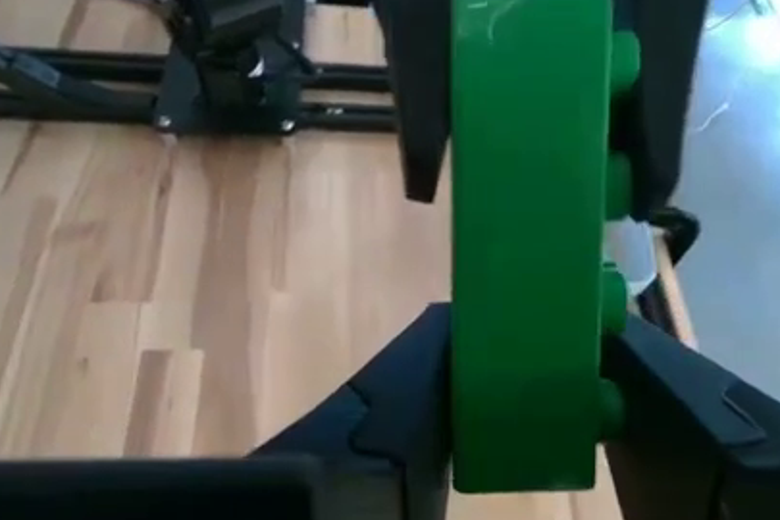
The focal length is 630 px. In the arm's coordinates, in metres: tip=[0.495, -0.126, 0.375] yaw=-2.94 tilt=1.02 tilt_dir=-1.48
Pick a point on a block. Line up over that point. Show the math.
Block: pixel (526, 239)
Where the gripper would land: (529, 326)
Offset right in the image ≈ -0.007 m
Offset up in the image ≈ -0.002 m
Image right, in the arm's axes = (cos(yaw), sin(yaw)) = (cos(-2.94), sin(-2.94)) = (-0.980, -0.200)
Image up, in the arm's axes = (-sin(yaw), cos(yaw)) = (0.200, -0.980)
Move = offset right × image right + offset up × image up = -0.007 × (-0.980, -0.200) + (-0.002) × (0.200, -0.980) = (0.006, 0.003) m
Goal = tip + move = (0.495, -0.126) + (0.006, 0.003) = (0.501, -0.123) m
Length of the move = √(0.006² + 0.003²) = 0.007 m
Lined up already (within 0.02 m)? 0.007 < 0.02, so yes
